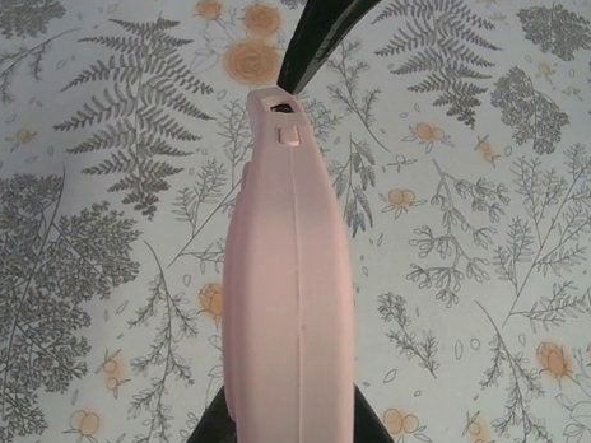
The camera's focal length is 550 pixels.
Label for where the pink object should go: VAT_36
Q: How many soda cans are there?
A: There are no soda cans in view.
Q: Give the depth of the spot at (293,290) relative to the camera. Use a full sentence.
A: The distance between the lens and the spot at (293,290) is 5.9 cm.
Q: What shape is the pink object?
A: Long and rounded, narrower at one end
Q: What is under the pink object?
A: A pale surface with a printed plant pattern is under the pink object.
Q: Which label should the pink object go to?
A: VAT_36
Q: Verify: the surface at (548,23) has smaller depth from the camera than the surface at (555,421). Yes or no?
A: no
